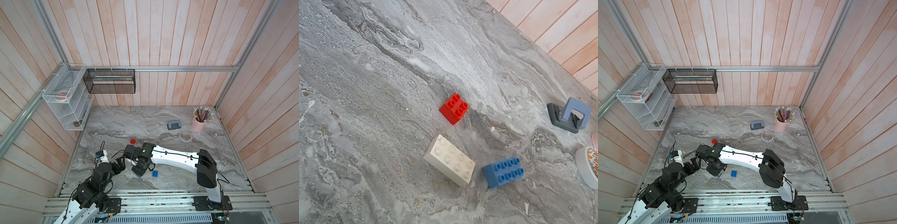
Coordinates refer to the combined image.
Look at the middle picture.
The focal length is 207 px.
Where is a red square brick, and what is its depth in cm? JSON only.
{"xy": [454, 108], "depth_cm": 30.1}
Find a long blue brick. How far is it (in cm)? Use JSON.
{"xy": [503, 172], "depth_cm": 30.6}
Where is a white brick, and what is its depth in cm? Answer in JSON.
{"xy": [451, 159], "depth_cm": 26.0}
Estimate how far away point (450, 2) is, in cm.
44.2
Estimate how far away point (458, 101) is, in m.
0.311
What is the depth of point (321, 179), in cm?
19.5
